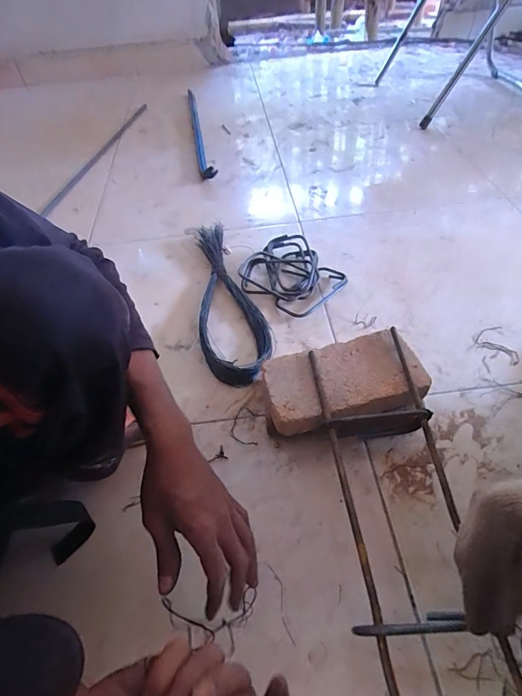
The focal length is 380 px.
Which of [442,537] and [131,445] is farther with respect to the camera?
[131,445]

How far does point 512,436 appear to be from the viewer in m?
0.541

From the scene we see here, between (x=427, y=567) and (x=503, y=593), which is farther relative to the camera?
(x=427, y=567)

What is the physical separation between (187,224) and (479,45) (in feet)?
4.306

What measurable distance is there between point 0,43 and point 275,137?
1061 mm

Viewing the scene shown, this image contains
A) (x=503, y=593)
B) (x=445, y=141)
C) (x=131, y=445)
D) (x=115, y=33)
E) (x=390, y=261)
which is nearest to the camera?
(x=503, y=593)

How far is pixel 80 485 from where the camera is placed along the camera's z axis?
1.662 ft

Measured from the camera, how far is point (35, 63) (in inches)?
53.97

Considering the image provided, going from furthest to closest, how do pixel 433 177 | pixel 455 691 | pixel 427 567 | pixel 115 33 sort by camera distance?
1. pixel 115 33
2. pixel 433 177
3. pixel 427 567
4. pixel 455 691

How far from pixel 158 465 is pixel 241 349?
0.359 m

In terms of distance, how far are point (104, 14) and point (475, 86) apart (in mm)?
1301

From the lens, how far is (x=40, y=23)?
4.263ft

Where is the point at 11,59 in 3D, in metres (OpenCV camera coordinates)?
(-0.890, -1.028, 1.357)

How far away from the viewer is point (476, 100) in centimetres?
125.5

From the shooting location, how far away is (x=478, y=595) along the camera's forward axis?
30.3 centimetres

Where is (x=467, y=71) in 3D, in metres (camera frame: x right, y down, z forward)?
(0.755, -1.009, 1.390)

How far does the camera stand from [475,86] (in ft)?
4.437

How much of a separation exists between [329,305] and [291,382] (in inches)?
10.31

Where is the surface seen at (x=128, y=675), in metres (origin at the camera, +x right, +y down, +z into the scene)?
(-0.086, 0.212, 0.246)

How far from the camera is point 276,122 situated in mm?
1213

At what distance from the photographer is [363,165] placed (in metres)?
1.068

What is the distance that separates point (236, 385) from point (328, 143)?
854mm

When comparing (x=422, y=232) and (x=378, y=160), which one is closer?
(x=422, y=232)
